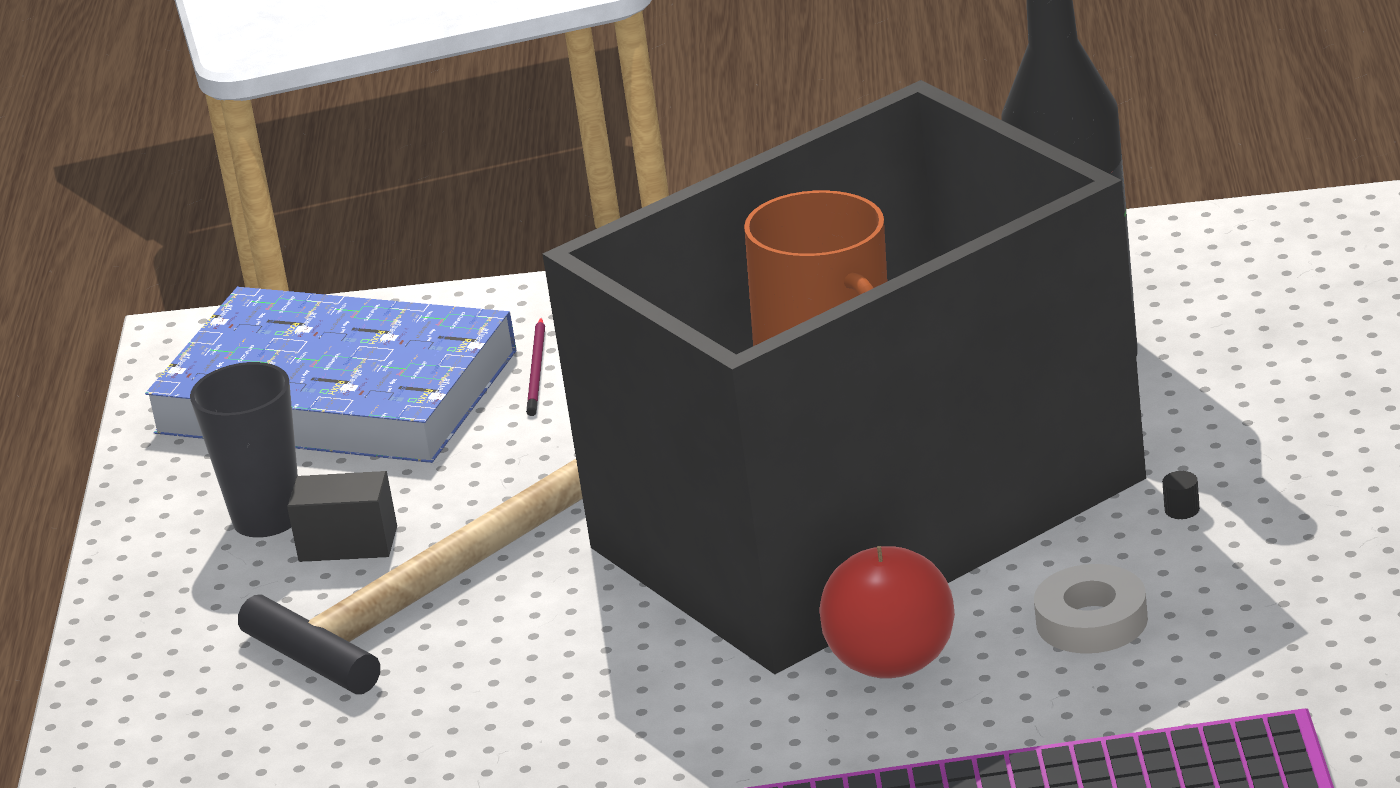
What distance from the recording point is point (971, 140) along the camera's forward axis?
2760mm

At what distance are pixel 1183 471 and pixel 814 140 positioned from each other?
1.034 feet

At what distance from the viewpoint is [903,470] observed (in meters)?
2.639

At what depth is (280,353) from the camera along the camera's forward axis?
2.980 m

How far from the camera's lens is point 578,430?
8.951 feet

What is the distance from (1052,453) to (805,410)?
0.701 feet

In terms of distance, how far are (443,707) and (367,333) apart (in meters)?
0.417

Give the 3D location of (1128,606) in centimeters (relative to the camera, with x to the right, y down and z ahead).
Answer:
(26.0, 12.9, 262.0)

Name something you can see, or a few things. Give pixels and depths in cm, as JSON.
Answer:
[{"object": "pen", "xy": [535, 368], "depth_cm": 297.1}, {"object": "book", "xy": [349, 368], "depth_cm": 295.1}]

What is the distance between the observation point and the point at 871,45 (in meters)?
4.917

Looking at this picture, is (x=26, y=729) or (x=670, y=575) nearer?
(x=670, y=575)

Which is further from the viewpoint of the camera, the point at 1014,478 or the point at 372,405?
the point at 372,405

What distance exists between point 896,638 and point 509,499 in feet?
1.110

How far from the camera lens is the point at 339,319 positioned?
3010mm

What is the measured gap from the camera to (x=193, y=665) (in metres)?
2.725

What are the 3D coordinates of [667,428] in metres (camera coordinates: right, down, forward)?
(-0.020, 0.021, 2.624)

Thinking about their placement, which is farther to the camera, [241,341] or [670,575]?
[241,341]

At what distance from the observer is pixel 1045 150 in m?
2.702
